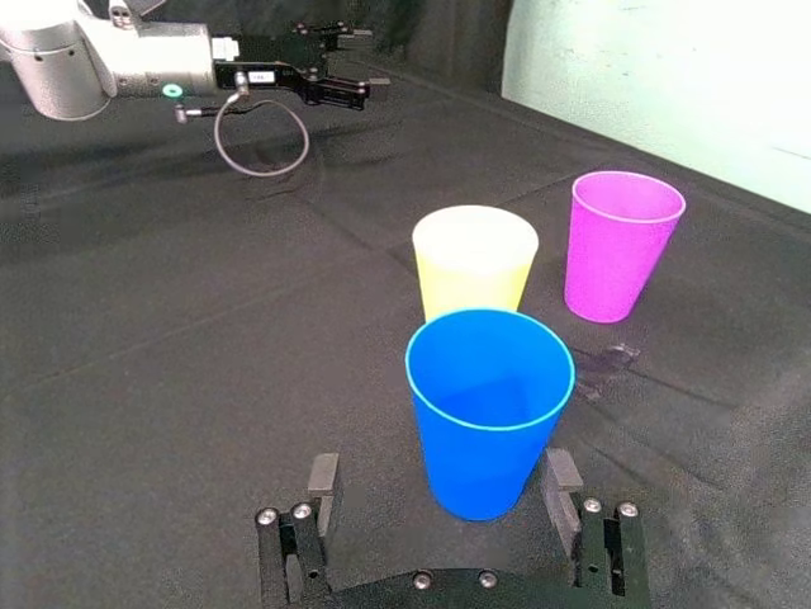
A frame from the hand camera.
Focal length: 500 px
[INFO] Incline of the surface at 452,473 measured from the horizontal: 83°
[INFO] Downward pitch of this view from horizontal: 39°
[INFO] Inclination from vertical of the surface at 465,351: 9°
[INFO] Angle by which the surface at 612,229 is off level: 85°
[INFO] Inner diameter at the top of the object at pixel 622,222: 6 cm
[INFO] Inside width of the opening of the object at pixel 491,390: 6 cm
